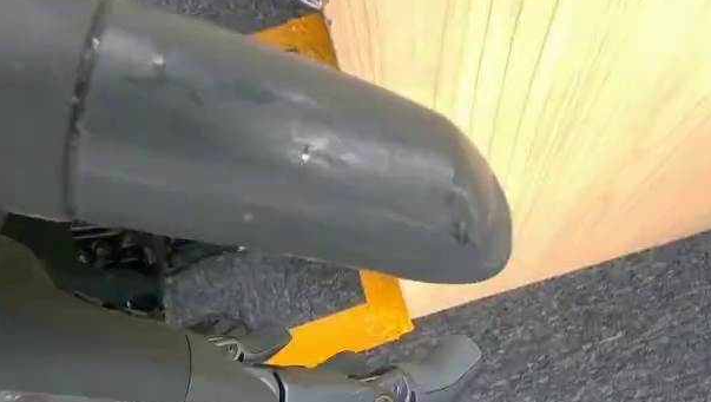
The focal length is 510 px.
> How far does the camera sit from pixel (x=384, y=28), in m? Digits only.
0.185
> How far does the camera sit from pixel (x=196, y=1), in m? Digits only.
1.018
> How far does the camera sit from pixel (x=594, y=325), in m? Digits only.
0.711
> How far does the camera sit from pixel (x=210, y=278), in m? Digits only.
0.807
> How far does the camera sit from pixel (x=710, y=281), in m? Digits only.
0.720
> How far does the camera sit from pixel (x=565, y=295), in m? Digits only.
0.732
